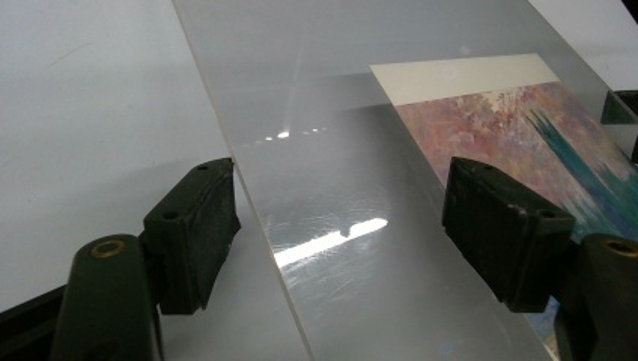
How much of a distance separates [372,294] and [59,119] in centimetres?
12.7

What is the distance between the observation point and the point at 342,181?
142 mm

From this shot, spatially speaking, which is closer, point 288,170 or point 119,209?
point 119,209

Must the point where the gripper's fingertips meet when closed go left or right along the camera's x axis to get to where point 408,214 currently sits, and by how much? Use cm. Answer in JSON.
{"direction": "right", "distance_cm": 3.1}

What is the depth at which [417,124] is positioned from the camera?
0.127 metres

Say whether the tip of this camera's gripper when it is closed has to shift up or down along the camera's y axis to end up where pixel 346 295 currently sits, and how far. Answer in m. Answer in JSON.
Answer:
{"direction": "down", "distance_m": 0.042}

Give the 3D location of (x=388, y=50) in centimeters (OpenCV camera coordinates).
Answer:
(3.9, -7.3, 18.3)

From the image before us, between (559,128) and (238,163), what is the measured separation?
0.156 metres

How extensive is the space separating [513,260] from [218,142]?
0.338ft

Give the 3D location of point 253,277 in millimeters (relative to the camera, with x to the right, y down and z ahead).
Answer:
(-23, 34, 114)

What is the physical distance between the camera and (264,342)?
0.358 ft

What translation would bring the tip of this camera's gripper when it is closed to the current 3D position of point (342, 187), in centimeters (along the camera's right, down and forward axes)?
(0.0, 0.1, 3.0)

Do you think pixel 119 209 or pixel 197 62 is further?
pixel 197 62

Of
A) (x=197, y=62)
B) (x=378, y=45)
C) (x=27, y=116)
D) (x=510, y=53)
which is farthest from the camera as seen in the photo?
(x=510, y=53)

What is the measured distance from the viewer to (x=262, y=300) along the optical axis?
0.113 meters

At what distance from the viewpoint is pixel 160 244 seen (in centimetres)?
6.7

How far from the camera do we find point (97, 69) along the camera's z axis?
116mm

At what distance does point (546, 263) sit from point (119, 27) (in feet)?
0.511

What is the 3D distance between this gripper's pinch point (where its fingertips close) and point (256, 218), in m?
0.037

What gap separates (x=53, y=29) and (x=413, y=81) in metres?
0.137

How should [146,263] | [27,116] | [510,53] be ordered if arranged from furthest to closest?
[510,53], [27,116], [146,263]

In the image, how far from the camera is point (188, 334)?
0.101 m

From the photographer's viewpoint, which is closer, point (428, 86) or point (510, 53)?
point (428, 86)

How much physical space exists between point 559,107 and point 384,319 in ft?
0.475

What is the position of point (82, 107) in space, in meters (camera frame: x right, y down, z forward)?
(-0.080, -0.025, 0.110)

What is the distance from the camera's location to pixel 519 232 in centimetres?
6.5

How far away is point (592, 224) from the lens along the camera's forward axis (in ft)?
0.437
